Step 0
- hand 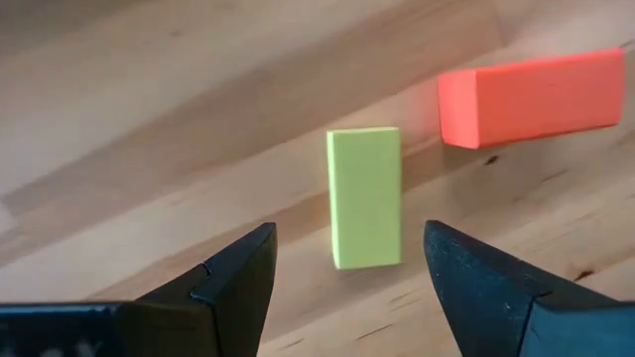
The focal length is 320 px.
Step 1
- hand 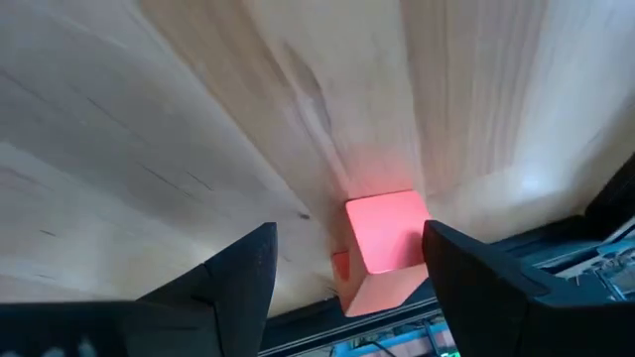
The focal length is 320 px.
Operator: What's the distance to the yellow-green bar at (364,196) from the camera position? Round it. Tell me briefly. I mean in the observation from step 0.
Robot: 0.14 m.
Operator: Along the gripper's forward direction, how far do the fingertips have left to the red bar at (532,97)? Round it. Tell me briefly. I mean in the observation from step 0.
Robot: Around 0.03 m forward.
